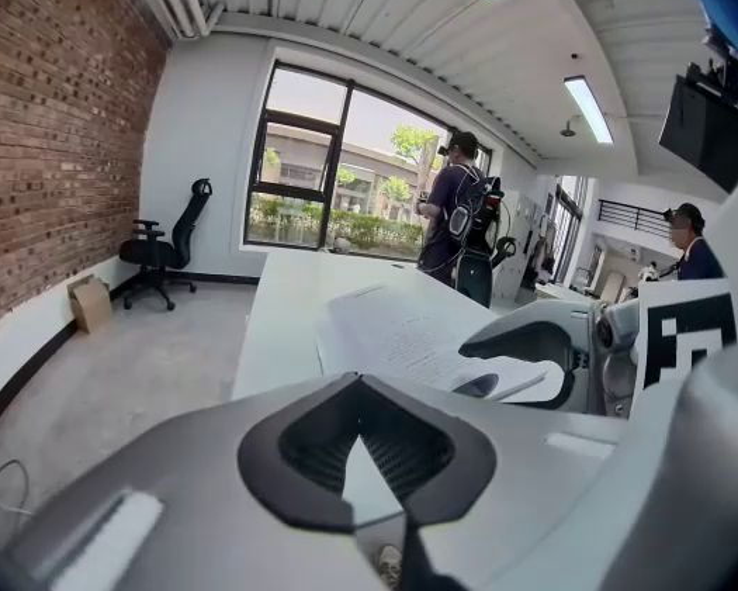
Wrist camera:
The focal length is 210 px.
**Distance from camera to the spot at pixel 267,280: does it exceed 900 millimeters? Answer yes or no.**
No

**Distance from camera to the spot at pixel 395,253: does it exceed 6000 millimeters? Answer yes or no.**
No

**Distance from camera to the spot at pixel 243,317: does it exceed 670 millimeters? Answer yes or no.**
Yes

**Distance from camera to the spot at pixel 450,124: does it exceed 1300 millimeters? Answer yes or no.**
Yes

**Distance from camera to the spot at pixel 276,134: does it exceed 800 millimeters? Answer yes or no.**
Yes

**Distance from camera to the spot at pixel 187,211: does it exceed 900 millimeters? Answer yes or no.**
Yes

